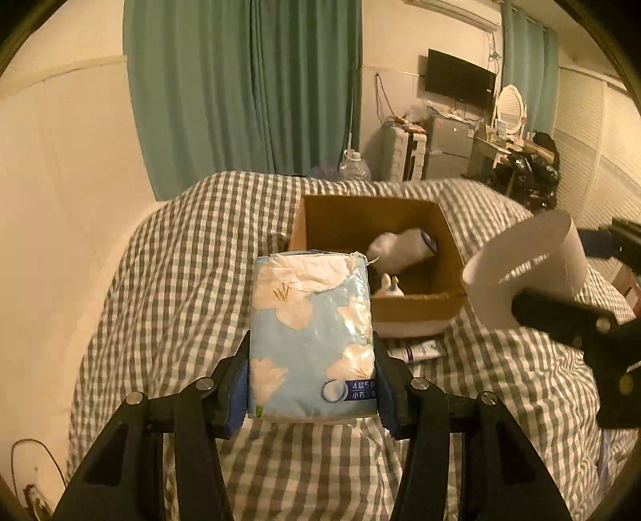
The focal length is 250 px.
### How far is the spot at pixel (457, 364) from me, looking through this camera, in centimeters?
27.7 cm

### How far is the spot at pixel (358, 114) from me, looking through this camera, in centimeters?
186.5 cm

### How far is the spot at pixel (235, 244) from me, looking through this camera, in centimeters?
40.5 cm

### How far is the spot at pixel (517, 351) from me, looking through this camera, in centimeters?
22.0 cm

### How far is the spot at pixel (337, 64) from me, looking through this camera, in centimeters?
159.8 cm

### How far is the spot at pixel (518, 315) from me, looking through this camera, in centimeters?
8.7 cm

